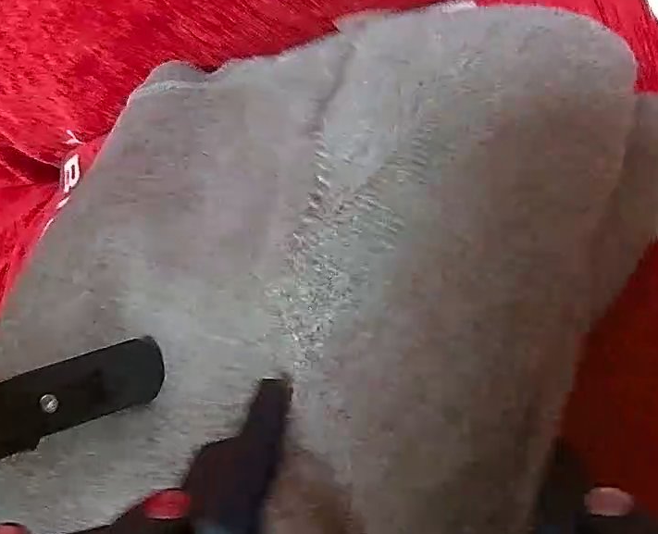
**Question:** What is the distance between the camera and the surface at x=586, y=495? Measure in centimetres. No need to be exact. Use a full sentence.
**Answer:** The camera is separated from the surface at x=586, y=495 by 8 centimetres.

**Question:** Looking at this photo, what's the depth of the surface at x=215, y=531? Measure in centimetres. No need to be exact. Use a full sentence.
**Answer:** From where the picture was taken, the surface at x=215, y=531 is about 8 centimetres away.

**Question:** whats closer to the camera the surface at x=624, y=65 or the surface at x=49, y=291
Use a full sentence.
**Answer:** Comparing the surface at x=624, y=65 and the surface at x=49, y=291, the smaller distance from the camera belongs to the surface at x=624, y=65.

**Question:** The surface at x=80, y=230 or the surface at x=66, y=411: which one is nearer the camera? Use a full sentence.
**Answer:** Comparing how far the surface at x=80, y=230 and the surface at x=66, y=411 are from the camera, the nearer is the surface at x=66, y=411.

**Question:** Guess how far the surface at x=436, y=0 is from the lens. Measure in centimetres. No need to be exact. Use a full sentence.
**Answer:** The range from the camera to the surface at x=436, y=0 is 24 centimetres.

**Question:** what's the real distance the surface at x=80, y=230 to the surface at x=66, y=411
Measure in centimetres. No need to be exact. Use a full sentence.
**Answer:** The surface at x=66, y=411 lies at a distance from the surface at x=80, y=230 of about 9 centimetres.

